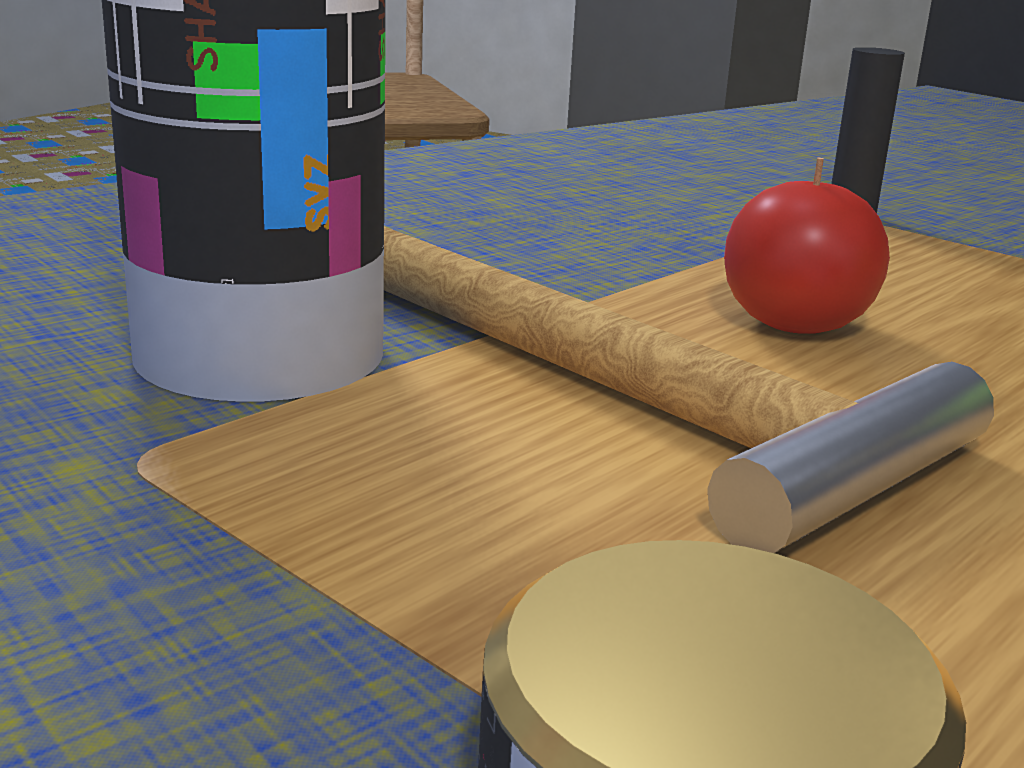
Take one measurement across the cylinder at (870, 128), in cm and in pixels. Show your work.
Real span: about 2.5 cm
Edges: (841, 123), (890, 132)
Apparent span = sqrt((890 - 841)^2 + (132 - 123)^2) = 50 px
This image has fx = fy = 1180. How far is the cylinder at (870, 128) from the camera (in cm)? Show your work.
Depth = focal length * real span / apparent span = 1180 * 2.5 / 50 = 59.0 cm
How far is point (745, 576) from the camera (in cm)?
23.4
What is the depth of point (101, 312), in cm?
45.4
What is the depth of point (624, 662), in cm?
20.7
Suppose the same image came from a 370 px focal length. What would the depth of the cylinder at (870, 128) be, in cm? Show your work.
Depth = focal length * real span / apparent span = 370 * 2.5 / 50 = 18.5 cm
